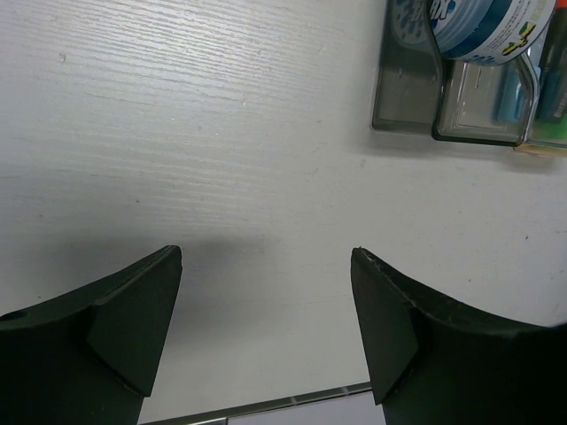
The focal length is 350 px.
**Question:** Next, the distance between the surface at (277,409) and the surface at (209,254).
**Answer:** About 154 millimetres.

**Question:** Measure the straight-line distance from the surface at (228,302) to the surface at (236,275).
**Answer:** About 21 millimetres.

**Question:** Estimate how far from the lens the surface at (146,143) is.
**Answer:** About 200 millimetres.

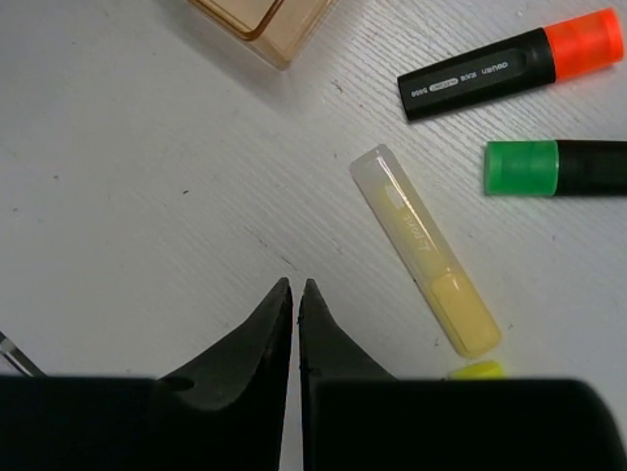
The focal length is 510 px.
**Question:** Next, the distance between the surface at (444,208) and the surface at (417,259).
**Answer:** About 31 millimetres.

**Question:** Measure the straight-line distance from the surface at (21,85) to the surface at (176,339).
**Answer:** About 180 millimetres.

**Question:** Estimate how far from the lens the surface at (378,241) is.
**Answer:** About 274 millimetres.

